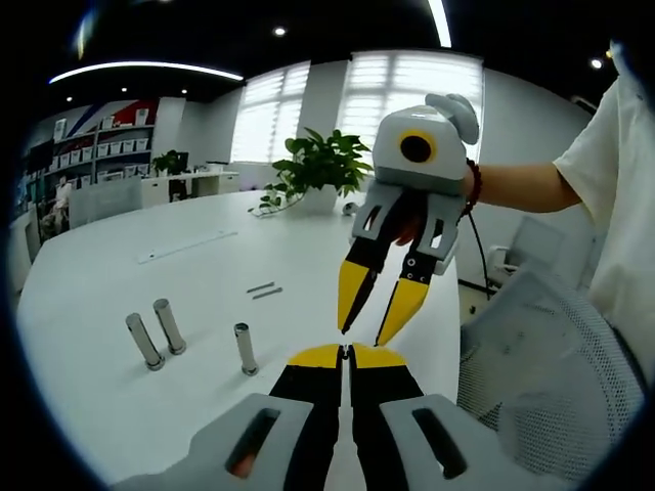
> Of the pins at (244,349) and point (349,96), which sits deeper in the scene?
A. the pins at (244,349)
B. point (349,96)
B. point (349,96)
> Find the real distance, not the image one, between the pins at (244,349) and point (285,151).
A. 12.686 m
B. 6.587 m
C. 24.432 m
D. 3.420 m
D. 3.420 m
> Compare point (346,434) with point (341,239): which one is closer to the camera?
A. point (346,434)
B. point (341,239)
A. point (346,434)
